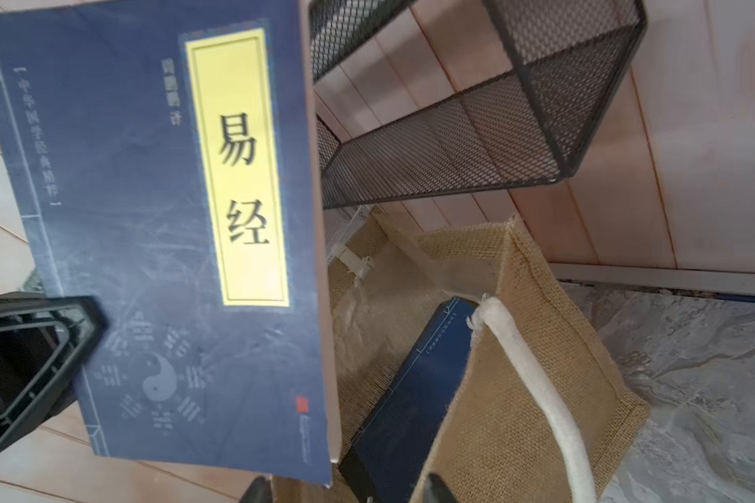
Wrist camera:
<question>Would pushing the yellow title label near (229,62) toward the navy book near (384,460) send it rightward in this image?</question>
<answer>Yes</answer>
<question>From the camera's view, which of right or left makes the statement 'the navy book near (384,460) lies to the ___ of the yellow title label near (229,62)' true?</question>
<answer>Right</answer>
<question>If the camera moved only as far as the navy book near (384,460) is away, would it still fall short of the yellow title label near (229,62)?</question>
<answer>No</answer>
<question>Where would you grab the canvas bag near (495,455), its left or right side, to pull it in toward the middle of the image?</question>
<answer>Left</answer>
